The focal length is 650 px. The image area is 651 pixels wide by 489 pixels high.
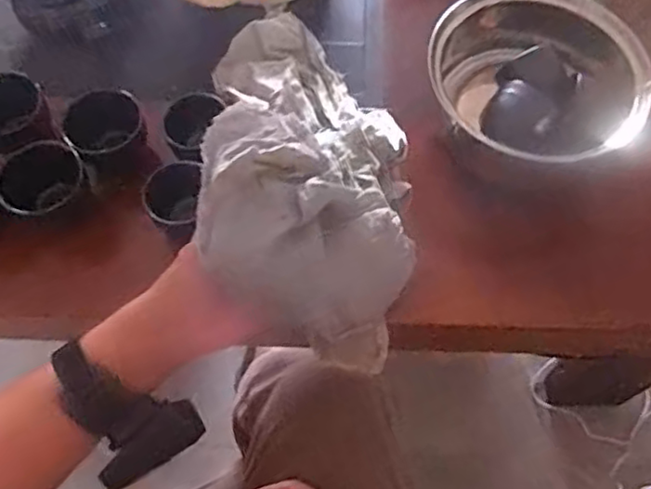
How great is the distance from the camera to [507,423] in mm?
1215

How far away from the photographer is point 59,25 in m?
0.616

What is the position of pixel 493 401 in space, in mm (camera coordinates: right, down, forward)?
(329, 303, 1246)

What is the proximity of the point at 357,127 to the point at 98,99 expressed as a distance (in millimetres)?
212

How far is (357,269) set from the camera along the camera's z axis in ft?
1.431

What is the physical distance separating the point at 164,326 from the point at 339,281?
0.122m

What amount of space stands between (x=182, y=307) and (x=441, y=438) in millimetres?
943

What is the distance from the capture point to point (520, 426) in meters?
1.199

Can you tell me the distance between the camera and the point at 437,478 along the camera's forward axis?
1230 millimetres

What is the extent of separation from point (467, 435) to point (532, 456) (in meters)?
0.132

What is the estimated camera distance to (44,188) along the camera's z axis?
1.700 ft

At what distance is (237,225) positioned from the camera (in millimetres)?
417

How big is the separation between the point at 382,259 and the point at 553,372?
2.650 feet

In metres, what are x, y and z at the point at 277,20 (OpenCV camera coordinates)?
(-0.042, -0.207, 0.606)

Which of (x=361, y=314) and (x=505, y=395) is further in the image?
(x=505, y=395)

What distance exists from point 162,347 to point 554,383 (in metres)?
0.869

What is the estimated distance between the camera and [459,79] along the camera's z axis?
21.88 inches

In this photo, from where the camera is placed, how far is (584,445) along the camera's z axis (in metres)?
1.114

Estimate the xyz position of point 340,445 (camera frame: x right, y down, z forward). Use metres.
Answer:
(0.016, 0.180, 0.591)

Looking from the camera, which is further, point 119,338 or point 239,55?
point 239,55

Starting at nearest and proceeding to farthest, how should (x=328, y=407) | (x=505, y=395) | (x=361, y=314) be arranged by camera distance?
(x=361, y=314)
(x=328, y=407)
(x=505, y=395)

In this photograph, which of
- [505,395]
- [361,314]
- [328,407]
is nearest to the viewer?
[361,314]
